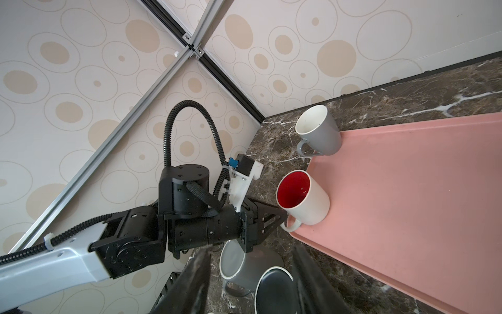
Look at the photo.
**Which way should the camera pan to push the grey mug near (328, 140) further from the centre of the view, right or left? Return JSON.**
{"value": "left"}

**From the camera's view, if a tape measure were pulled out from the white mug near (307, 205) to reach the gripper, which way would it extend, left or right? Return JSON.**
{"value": "left"}

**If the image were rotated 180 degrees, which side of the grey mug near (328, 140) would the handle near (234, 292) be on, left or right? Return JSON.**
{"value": "right"}

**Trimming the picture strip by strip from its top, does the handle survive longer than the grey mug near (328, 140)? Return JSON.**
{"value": "yes"}

